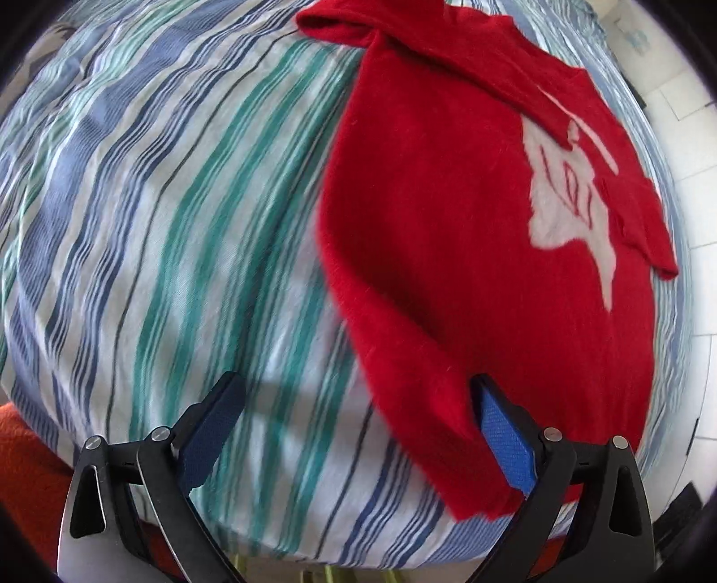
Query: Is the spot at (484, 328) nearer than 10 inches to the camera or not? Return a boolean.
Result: True
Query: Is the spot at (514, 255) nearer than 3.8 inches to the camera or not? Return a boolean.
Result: False
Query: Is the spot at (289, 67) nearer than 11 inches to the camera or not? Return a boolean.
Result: True
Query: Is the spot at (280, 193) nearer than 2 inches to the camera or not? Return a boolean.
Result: False
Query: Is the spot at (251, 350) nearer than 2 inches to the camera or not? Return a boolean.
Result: False
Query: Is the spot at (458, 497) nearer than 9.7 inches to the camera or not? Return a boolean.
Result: True
